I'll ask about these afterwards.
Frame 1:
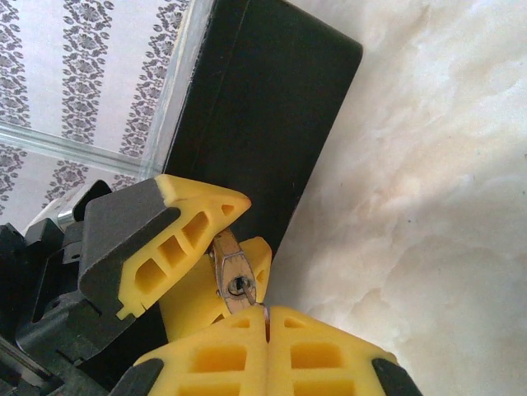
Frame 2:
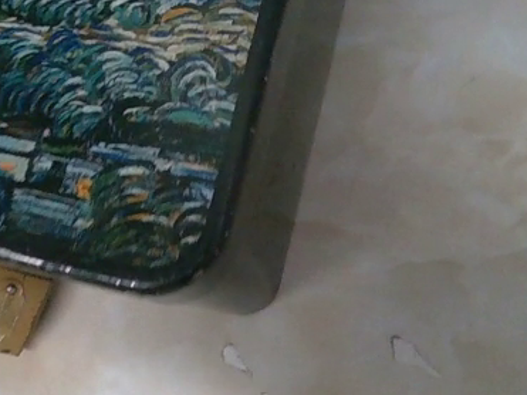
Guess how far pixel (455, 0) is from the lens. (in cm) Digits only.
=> 19.2
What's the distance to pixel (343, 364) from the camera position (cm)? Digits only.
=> 16.6
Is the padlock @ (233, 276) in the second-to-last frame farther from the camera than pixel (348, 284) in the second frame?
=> No
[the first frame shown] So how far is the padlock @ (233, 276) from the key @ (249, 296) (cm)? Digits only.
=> 1.1
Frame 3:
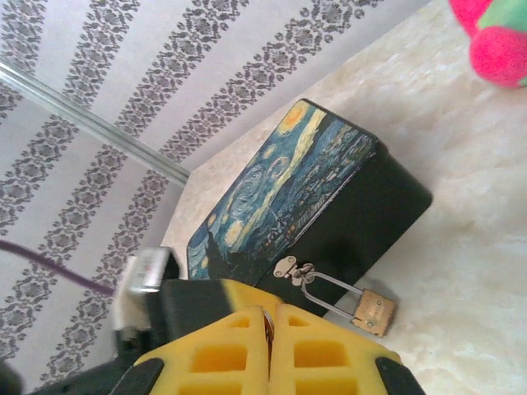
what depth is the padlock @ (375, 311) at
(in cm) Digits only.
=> 24.8
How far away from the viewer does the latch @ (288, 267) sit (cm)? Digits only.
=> 26.2
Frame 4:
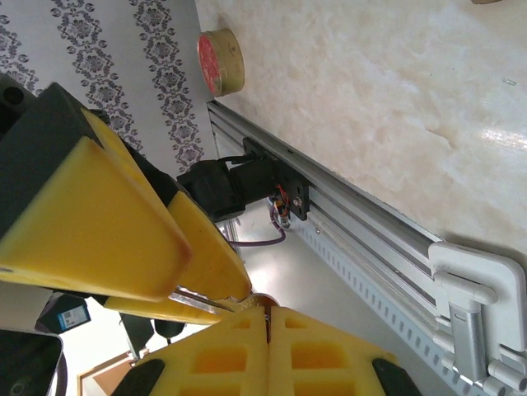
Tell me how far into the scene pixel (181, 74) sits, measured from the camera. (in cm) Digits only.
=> 69.0
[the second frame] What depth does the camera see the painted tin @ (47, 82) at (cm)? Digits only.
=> 10.7
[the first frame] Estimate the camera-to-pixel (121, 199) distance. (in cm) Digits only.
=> 13.1
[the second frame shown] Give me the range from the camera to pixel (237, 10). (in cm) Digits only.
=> 10.4
